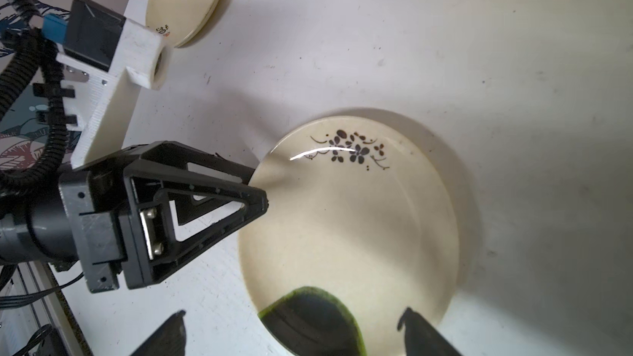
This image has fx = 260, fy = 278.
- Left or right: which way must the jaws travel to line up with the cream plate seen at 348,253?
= right
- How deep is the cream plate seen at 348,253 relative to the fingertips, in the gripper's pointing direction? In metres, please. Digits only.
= 0.073
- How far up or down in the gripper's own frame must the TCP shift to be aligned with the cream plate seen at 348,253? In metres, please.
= down by 0.031
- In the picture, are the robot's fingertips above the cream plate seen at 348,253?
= no
